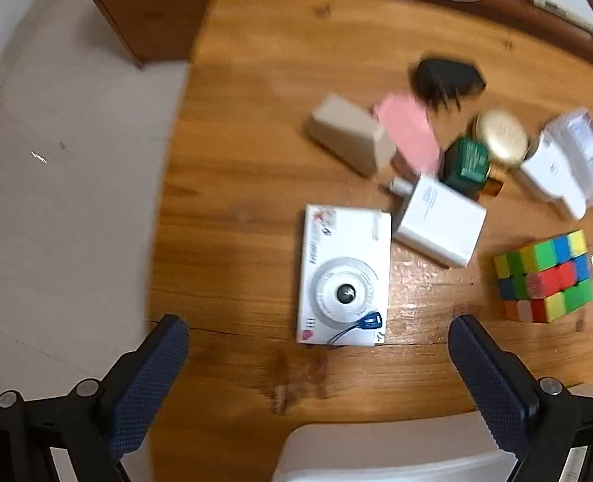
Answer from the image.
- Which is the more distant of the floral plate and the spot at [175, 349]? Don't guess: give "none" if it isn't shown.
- none
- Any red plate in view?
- no
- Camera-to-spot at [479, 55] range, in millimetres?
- 252 millimeters
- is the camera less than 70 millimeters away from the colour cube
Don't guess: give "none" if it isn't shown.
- no
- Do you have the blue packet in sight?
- no
